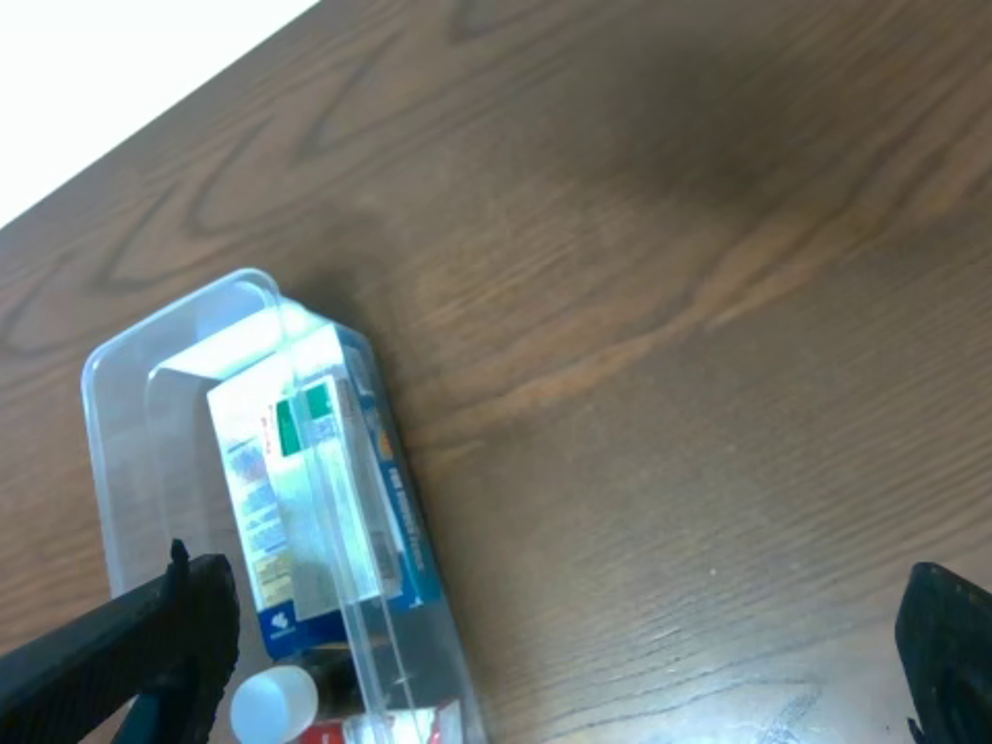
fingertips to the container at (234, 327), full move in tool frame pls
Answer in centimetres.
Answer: left: 18.5 cm, then down: 6.1 cm, then forward: 27.2 cm
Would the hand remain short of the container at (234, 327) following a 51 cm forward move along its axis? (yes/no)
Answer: no
